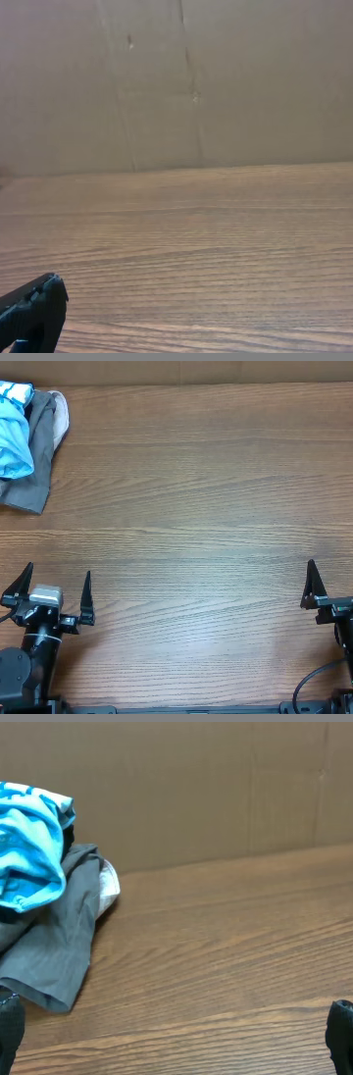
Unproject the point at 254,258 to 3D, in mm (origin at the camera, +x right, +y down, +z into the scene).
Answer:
(96, 100, 380)

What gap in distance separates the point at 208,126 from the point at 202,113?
0.027m

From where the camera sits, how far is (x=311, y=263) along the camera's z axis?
1.167ft

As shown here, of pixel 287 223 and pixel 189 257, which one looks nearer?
pixel 189 257

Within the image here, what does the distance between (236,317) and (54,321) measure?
25.4 cm

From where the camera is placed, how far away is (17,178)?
74.7 cm

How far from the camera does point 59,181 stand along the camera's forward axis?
699 millimetres

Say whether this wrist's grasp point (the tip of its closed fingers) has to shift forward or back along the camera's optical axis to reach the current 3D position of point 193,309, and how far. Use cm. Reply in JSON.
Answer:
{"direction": "forward", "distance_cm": 23.3}

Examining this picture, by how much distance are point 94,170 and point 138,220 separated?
250 mm

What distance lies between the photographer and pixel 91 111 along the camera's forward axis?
2.144 feet

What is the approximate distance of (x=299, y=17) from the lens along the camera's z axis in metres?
0.514

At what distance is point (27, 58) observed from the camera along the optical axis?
2.071 ft

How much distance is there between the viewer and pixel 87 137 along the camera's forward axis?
26.83 inches

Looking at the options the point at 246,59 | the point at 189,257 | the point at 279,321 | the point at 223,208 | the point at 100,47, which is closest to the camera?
the point at 279,321

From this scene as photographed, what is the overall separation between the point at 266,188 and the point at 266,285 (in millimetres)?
228

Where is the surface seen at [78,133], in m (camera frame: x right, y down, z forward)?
(-0.200, -0.088, 0.681)

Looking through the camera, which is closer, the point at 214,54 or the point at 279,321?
the point at 279,321

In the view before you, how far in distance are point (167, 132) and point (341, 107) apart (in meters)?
0.337

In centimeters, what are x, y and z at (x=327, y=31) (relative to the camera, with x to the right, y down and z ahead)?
(25.8, -24.7, 51.3)

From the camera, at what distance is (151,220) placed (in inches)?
19.57

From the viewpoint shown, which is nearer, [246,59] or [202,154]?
[246,59]

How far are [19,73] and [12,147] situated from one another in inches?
6.48

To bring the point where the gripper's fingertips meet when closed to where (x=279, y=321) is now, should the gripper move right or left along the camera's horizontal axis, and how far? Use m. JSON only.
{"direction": "right", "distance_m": 0.087}

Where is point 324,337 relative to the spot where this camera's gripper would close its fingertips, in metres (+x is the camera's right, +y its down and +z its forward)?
(0.121, 0.110, 0.176)

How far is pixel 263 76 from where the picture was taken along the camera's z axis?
56.4cm

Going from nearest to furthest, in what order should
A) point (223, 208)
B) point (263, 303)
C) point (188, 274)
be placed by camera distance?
point (263, 303), point (188, 274), point (223, 208)

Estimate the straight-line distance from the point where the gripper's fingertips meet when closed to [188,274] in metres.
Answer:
0.293
